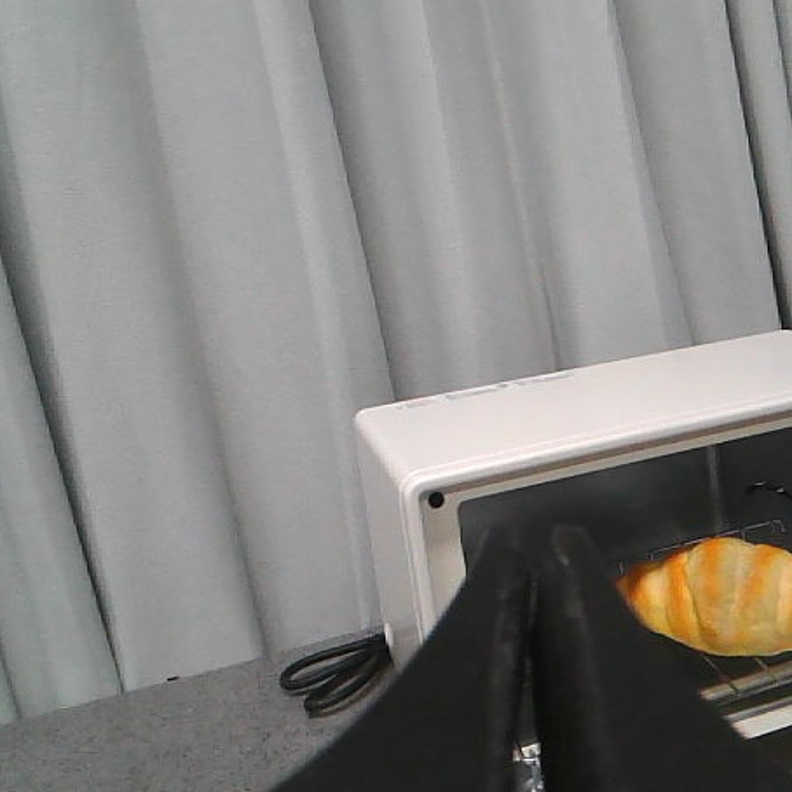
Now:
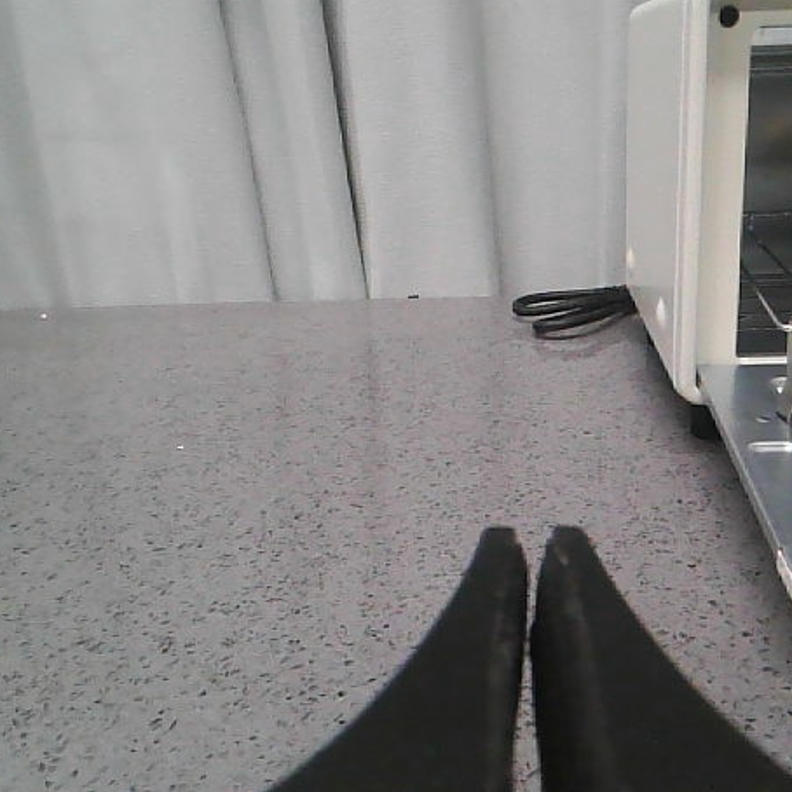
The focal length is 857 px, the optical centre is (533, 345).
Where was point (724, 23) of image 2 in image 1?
[434, 505]
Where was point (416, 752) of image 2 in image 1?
on the gripper
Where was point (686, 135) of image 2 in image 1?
[417, 595]
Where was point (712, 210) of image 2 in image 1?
hidden
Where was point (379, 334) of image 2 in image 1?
[140, 746]
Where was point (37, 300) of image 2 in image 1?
out of view
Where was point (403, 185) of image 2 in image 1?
[151, 570]
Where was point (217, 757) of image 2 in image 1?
out of view
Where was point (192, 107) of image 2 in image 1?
out of view
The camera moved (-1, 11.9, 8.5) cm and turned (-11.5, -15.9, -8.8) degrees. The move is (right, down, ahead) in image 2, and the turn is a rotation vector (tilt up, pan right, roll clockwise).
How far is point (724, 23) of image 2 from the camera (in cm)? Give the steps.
Same point in image 1: (434, 505)
Lens distortion: small
Without the rotation = (434, 505) rotated by (11.5, 15.9, 8.8) degrees = (663, 333)
Shift in y = 333 - 23 = 310 px
Pixels from centre = 333 - 345 = -12 px
Depth = (focal length · move down - pixels from centre · move ahead) / shift = (857 · 11.9 - (-12) · 8.5) / 310 = (10198.3 - (-102)) / 310 = 10300.3 / 310 = 33.2 cm
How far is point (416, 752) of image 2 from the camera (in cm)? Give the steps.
Same point in image 1: it moves with the camera, so can't triangulate
Depth ≈ 6.5 cm
